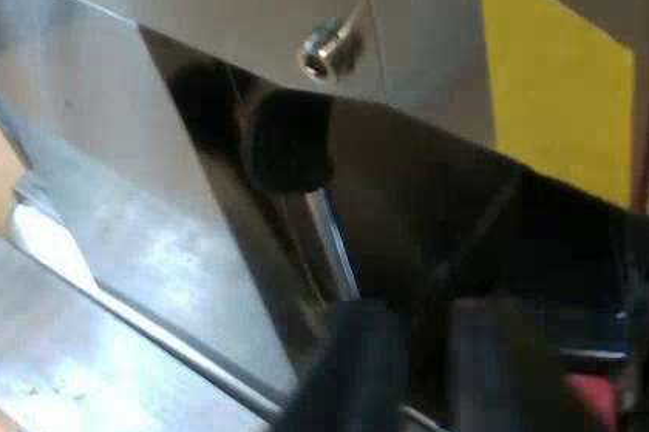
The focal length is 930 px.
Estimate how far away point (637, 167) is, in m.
0.146
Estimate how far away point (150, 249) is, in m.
0.310
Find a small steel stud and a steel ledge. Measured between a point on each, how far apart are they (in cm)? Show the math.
Small steel stud: pixel (329, 47), depth: about 17.4 cm
Steel ledge: pixel (45, 386), depth: about 34.7 cm
Offset in the image plane: about 15.6 cm
Depth offset = 34.7 - 17.4 = 17.3 cm
Total distance = sqrt(offset in the image plane^2 + depth offset^2) = sqrt(15.6^2 + 17.3^2) = 23.3 cm
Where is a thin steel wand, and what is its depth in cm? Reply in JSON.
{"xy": [329, 241], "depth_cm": 27.9}
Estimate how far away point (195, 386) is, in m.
0.341
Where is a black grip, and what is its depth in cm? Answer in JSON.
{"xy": [286, 141], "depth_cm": 23.8}
